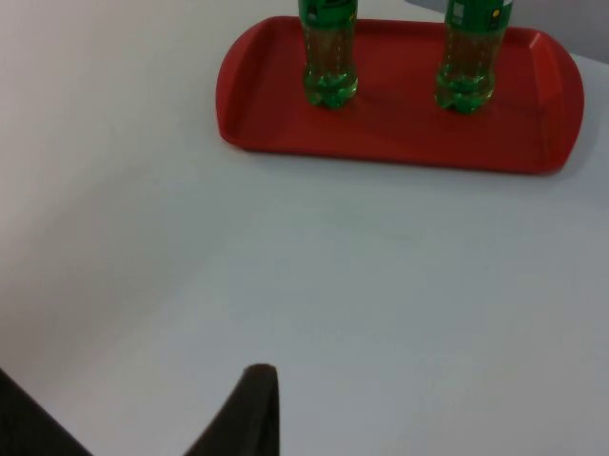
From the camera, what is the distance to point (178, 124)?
0.64 m

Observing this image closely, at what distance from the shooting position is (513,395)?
41.8 centimetres

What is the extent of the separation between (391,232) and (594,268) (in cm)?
16.9

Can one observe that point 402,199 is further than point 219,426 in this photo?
Yes

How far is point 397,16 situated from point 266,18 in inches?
6.83

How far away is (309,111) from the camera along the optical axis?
640mm

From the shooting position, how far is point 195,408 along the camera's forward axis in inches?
16.58

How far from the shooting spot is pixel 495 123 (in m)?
0.61

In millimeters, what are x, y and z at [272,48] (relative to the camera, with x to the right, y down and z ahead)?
(-38, -242, 720)

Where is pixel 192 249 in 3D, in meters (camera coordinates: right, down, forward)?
(-0.099, 0.004, 0.521)

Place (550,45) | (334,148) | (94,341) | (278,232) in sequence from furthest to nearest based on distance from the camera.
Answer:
(550,45) → (334,148) → (278,232) → (94,341)

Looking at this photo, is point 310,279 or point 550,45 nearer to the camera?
point 310,279

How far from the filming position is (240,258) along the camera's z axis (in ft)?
1.68

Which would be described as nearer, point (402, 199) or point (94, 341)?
point (94, 341)

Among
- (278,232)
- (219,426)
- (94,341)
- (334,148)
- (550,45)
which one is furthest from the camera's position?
(550,45)

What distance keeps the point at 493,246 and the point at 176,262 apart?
278 mm

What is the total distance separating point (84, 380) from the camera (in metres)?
0.44

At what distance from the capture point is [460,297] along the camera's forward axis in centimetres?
47.4

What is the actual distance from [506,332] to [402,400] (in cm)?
10.2

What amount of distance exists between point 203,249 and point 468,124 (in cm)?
30.8

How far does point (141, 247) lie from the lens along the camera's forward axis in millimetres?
525

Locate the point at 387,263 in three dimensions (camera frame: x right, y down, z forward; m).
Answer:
(0.073, 0.016, 0.501)

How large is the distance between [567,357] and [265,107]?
15.69 inches
